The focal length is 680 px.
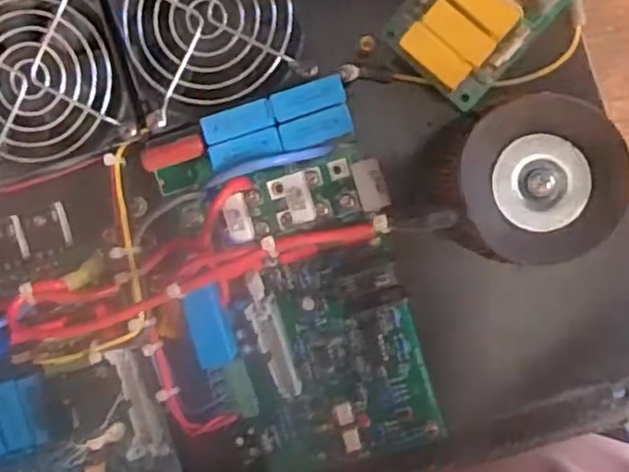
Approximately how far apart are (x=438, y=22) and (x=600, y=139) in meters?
0.090

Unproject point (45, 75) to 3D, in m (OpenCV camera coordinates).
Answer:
(-0.122, -0.073, 0.303)

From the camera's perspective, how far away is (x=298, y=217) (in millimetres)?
304

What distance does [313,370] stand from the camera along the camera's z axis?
1.057 ft

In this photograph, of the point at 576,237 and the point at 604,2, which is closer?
the point at 576,237

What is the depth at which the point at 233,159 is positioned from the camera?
0.966ft

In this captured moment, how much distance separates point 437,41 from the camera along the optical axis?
29.9 centimetres

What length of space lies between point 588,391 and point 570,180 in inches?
5.14

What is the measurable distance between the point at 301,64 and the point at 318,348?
0.427 feet

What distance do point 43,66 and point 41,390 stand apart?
14.7 cm

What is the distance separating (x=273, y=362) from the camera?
0.312 metres

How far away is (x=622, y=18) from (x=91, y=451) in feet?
1.087

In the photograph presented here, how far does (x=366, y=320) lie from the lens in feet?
1.047

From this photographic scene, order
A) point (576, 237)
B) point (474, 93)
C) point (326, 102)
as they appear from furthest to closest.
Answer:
point (474, 93), point (326, 102), point (576, 237)

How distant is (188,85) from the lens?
301mm

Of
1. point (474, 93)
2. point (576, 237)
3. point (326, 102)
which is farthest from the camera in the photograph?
point (474, 93)

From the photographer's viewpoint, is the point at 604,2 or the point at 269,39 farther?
the point at 604,2

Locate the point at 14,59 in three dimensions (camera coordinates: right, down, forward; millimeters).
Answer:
(-138, -81, 305)

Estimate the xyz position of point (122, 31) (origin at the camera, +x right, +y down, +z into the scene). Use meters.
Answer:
(-0.087, -0.092, 0.301)

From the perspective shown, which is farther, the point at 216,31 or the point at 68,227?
the point at 68,227

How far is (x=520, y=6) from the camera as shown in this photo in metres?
0.296

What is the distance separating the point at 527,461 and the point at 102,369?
0.753ft

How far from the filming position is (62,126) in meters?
0.311
